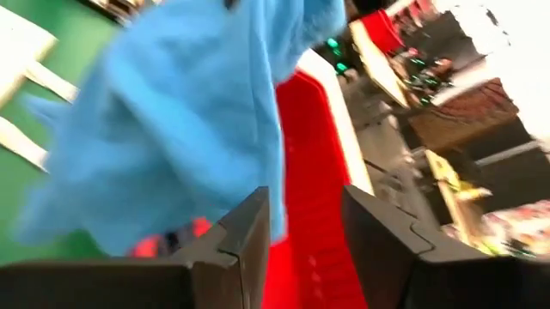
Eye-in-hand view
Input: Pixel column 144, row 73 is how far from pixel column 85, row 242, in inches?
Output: 15.4 inches
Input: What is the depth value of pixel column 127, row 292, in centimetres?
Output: 3.7 centimetres
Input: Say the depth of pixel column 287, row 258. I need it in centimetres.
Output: 65.8 centimetres
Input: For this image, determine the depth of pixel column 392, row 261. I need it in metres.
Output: 0.067 metres
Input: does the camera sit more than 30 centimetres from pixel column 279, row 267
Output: Yes
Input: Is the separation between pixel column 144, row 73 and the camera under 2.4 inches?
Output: No
